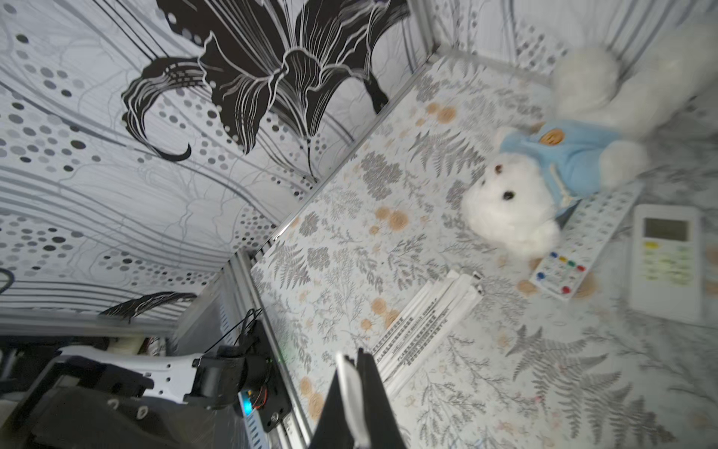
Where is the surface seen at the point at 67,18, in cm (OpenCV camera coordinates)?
(-38.0, -25.3, 33.1)

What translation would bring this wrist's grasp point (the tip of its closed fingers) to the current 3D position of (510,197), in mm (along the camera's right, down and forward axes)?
(205, -84, 239)

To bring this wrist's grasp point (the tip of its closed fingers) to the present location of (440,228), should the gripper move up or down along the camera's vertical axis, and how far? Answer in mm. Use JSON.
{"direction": "up", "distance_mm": 44}

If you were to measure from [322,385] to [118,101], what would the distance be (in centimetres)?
56.4

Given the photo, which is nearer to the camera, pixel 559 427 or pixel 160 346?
pixel 559 427

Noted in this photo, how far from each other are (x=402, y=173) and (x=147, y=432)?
0.499 meters

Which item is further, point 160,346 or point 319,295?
point 160,346

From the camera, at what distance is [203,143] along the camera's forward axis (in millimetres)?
509

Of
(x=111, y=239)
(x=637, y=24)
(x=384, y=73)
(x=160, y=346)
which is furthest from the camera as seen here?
(x=160, y=346)

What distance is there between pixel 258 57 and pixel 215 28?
0.247 feet

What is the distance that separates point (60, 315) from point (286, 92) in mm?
667

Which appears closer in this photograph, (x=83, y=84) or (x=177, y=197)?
(x=83, y=84)

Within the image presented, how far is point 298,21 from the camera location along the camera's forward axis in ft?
1.551

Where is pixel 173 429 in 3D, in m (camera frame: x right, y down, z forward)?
(-0.111, 0.116, 0.153)

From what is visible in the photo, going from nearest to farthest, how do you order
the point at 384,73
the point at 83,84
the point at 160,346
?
the point at 83,84 < the point at 384,73 < the point at 160,346

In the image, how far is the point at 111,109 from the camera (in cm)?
40.6

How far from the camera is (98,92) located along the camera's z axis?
38.7cm

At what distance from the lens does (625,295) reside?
313 mm

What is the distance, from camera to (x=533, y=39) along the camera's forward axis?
446 mm

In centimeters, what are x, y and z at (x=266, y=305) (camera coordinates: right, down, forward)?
(-21.1, 17.8, 59.5)

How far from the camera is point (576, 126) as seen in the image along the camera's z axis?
1.029 feet

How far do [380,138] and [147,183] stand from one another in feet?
1.632

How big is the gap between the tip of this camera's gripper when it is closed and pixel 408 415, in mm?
368

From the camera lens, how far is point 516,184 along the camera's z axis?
1.067ft

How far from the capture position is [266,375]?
508mm

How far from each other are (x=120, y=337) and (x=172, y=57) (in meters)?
0.654

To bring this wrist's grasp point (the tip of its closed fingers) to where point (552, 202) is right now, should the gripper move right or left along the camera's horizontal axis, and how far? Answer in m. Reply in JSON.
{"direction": "right", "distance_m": 0.247}
